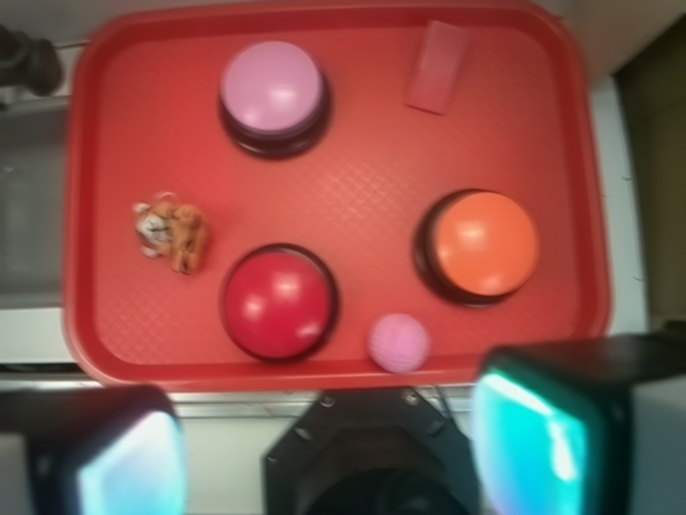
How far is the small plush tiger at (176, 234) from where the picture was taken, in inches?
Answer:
10.5 in
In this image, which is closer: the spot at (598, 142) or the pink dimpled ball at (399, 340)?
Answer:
the pink dimpled ball at (399, 340)
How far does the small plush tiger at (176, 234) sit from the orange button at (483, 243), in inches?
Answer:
8.4 in
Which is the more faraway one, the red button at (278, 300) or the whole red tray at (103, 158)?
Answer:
the whole red tray
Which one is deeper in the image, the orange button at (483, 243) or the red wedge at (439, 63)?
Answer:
the red wedge
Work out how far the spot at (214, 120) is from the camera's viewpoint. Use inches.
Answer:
12.1 in
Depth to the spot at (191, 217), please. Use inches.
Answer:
10.2 in
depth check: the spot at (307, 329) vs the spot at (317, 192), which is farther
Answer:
the spot at (317, 192)
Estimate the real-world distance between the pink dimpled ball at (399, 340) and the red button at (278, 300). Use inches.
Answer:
3.4 in
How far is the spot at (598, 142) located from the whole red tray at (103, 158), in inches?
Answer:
16.0 in
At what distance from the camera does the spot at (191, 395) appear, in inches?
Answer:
11.1 in
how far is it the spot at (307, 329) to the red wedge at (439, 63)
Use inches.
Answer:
9.1 in
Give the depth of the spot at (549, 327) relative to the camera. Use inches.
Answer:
11.5 in
